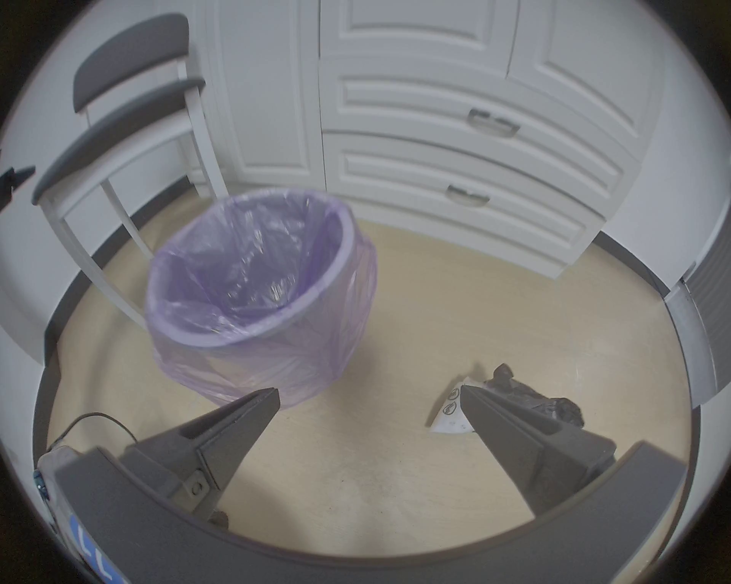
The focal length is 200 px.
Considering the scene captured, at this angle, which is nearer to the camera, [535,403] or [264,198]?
[535,403]

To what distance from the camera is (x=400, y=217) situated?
1.861 ft

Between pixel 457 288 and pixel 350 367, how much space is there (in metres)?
0.318

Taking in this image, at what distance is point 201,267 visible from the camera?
0.212m

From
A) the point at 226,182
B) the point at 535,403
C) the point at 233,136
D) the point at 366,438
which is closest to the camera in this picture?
the point at 535,403

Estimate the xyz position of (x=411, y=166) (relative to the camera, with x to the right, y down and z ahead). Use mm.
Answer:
(114, -314, 434)

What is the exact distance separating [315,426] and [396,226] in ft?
1.838

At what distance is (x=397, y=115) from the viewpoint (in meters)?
0.344

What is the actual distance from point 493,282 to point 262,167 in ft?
2.665

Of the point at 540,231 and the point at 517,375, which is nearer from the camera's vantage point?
the point at 517,375

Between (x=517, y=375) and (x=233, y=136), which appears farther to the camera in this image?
(x=233, y=136)

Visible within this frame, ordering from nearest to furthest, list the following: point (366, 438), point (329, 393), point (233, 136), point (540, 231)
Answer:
point (366, 438) < point (329, 393) < point (540, 231) < point (233, 136)

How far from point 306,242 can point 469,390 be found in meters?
0.249

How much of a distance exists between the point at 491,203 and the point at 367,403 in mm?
535

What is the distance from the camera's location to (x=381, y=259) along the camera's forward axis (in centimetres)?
51.4

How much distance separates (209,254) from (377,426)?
358 mm

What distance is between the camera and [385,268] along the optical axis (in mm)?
495

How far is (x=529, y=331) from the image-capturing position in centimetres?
39.4

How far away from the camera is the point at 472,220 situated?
0.483 m

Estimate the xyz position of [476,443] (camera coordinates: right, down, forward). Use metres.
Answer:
(0.190, 0.259, 0.260)

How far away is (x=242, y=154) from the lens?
0.530m

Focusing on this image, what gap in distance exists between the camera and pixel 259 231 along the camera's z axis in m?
0.258

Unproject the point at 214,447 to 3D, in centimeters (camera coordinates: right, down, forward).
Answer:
(-4.5, 4.6, 4.0)
